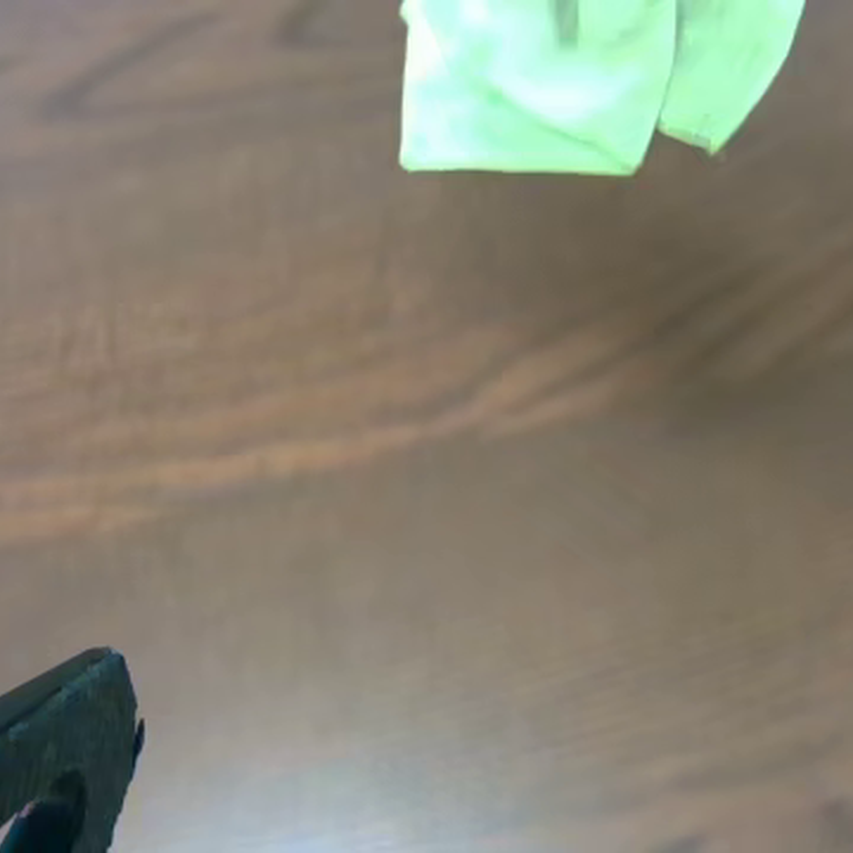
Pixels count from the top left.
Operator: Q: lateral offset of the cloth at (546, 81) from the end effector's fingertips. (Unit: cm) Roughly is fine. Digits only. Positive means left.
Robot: -2
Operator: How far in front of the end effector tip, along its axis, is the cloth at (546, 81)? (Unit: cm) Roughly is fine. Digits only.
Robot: 36
